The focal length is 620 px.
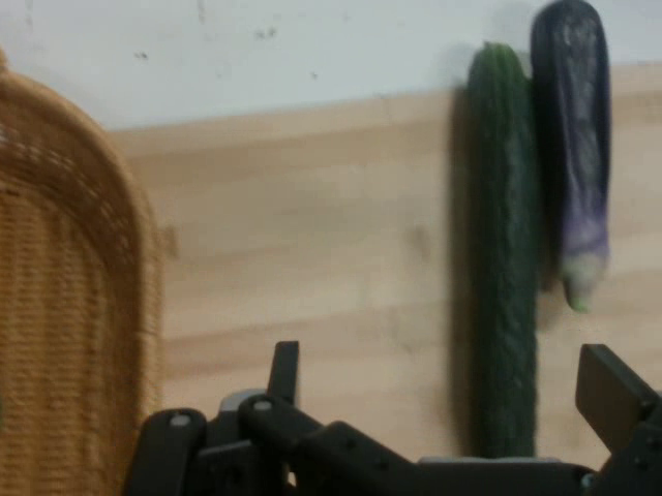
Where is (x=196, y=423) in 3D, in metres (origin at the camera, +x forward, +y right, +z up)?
(0.121, -0.026, -0.034)

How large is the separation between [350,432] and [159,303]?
20.6cm

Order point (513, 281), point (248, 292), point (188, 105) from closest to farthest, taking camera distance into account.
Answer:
point (513, 281)
point (248, 292)
point (188, 105)

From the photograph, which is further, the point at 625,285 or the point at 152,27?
the point at 152,27

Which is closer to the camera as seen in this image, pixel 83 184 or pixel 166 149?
pixel 83 184

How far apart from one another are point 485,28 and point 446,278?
18.8 centimetres

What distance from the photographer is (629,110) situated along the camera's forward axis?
40.6 centimetres

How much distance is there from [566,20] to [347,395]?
25.6 cm

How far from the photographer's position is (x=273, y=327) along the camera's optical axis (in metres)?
0.365

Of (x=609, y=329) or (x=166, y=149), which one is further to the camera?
(x=166, y=149)

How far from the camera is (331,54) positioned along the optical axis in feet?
1.425

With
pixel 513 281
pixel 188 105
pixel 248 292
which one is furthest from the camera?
pixel 188 105

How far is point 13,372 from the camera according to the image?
355 millimetres

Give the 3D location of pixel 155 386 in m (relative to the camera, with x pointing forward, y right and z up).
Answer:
(0.295, -0.083, -0.066)

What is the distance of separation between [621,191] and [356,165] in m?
0.164

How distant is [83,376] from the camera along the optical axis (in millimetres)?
355

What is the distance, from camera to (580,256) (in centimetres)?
34.9

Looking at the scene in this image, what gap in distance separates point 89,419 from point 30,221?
0.124m

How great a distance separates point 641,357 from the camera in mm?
364

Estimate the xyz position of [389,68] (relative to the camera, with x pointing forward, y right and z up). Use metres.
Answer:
(0.430, 0.040, 0.123)

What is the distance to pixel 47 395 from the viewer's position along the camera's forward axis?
0.352 m

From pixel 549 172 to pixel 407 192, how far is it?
3.35 inches

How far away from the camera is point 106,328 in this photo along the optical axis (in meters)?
0.363
